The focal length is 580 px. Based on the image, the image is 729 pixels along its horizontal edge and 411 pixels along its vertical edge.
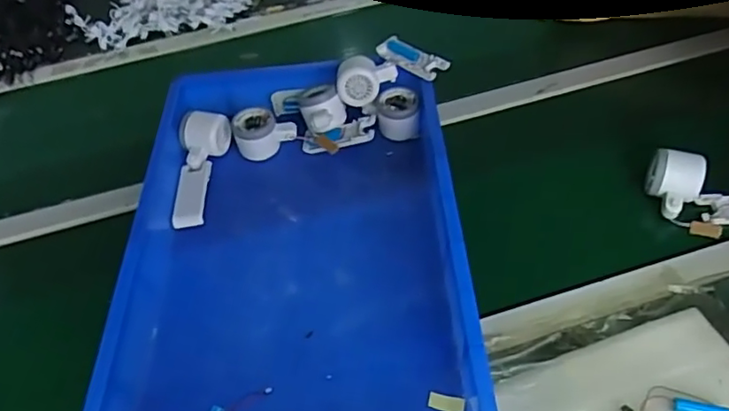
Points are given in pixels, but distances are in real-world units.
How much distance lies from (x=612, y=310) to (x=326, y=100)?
0.441 meters

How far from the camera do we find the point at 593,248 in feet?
2.432

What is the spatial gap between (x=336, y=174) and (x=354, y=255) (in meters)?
0.130

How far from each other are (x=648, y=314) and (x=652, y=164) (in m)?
0.204

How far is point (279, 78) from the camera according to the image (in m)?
0.833

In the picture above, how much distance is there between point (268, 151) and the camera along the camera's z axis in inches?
31.17

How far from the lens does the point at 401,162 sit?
78.3cm

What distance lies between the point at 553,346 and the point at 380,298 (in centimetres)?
18.8

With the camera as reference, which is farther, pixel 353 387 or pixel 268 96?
pixel 268 96

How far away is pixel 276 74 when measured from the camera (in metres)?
0.832

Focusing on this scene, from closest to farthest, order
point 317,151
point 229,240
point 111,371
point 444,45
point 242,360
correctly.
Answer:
1. point 111,371
2. point 242,360
3. point 229,240
4. point 317,151
5. point 444,45

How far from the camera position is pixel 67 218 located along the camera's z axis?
0.774 meters

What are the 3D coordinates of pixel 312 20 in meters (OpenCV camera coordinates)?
(-0.093, -0.330, 1.033)

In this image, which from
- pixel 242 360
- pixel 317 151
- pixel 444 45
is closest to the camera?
pixel 242 360

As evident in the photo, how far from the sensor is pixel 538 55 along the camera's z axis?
931mm

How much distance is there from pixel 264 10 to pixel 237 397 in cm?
72.8

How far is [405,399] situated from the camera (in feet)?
1.869

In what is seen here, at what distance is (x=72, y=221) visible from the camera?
77.2 cm

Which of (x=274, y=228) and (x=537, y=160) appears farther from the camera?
(x=537, y=160)

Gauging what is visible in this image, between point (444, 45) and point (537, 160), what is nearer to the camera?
point (537, 160)

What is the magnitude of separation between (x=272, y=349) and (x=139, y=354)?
14.1 centimetres

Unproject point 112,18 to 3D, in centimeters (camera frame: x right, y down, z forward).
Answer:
(-45.6, -33.9, 104.7)

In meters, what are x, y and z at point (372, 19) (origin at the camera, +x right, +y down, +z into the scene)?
(0.015, -0.329, 1.021)
